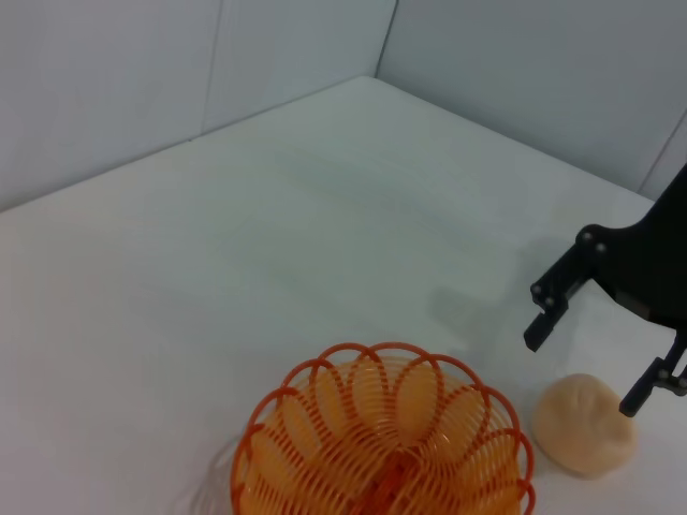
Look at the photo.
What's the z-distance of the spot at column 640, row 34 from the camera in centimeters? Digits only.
76.5
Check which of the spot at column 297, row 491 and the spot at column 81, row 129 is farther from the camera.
spot at column 81, row 129
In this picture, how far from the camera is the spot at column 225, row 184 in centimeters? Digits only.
56.8
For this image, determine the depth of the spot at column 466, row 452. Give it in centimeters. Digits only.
35.9
